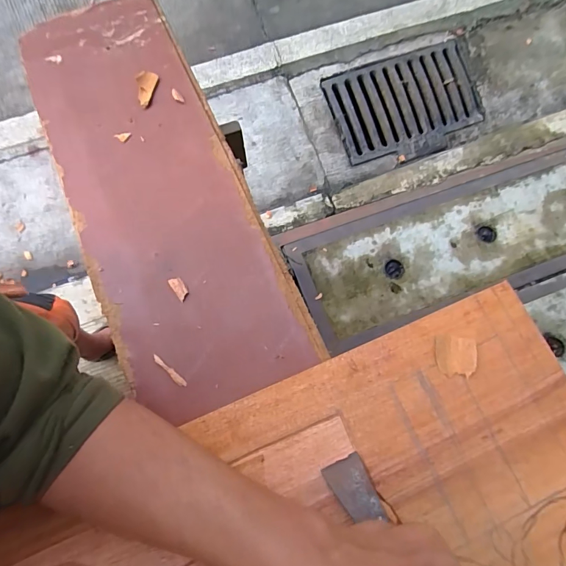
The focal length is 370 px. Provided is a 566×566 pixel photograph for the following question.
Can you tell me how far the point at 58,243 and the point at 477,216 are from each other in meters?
1.529

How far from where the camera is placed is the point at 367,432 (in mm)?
335

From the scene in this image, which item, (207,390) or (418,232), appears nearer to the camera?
(207,390)

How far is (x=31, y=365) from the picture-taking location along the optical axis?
250 mm

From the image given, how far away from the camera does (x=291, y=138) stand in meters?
1.451

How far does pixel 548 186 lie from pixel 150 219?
1.540 metres

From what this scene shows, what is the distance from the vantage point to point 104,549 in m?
0.307

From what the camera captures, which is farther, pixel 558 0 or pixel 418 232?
pixel 558 0

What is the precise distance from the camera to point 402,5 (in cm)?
150.1

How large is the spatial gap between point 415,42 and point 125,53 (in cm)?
143.1

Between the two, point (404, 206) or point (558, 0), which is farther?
point (558, 0)

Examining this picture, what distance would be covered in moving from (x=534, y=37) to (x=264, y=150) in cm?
122.1

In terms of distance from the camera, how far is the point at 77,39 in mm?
493

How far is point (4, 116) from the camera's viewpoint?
132.1 centimetres

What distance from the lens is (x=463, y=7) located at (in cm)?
152.1

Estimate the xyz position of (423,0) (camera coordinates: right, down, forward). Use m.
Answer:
(0.573, -1.149, 1.512)

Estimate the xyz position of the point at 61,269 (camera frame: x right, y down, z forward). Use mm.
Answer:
(-798, -47, 1336)

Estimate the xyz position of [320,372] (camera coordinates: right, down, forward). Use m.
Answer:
(0.035, 0.084, 0.349)

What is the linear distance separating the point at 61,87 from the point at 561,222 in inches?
62.09

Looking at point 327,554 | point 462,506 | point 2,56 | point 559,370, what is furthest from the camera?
point 2,56

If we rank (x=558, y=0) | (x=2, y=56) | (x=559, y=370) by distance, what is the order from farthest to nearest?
1. (x=558, y=0)
2. (x=2, y=56)
3. (x=559, y=370)

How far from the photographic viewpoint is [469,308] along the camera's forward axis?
0.366m

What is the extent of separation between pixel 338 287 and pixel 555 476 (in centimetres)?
99.0
